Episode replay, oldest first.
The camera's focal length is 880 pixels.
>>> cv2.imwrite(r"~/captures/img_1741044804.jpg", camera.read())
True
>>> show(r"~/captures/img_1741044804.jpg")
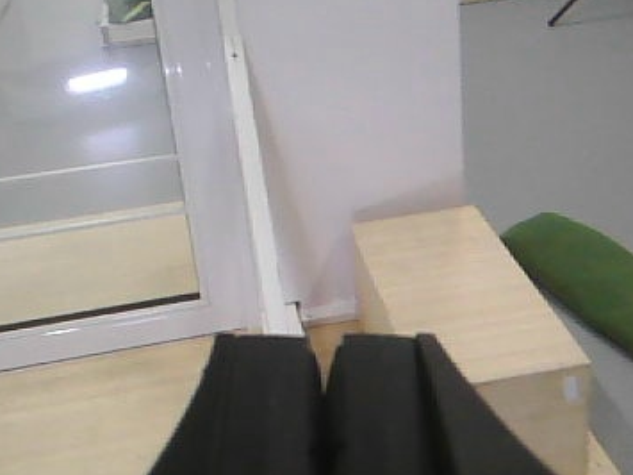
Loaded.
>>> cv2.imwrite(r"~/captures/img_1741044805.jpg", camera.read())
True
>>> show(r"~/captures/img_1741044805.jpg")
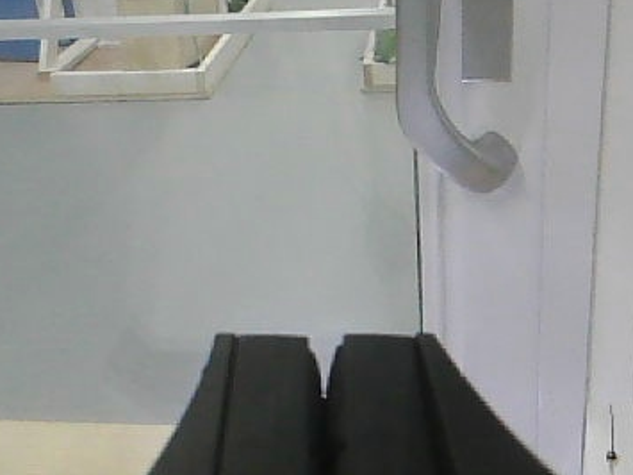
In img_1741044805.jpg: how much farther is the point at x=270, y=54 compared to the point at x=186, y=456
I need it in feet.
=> 1.4
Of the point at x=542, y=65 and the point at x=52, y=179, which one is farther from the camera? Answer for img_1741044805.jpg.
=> point at x=52, y=179
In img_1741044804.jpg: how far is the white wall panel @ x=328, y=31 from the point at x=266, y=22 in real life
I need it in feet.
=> 0.4
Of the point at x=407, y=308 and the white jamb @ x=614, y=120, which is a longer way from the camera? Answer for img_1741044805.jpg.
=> point at x=407, y=308
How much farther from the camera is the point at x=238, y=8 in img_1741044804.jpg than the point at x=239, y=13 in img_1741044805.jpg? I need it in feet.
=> 3.1
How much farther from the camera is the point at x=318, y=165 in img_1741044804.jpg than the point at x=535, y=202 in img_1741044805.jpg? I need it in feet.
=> 3.5
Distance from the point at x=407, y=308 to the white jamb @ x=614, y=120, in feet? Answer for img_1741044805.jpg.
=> 0.6
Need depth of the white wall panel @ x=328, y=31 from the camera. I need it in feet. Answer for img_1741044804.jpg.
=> 4.9
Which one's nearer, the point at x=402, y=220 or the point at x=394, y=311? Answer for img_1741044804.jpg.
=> point at x=394, y=311
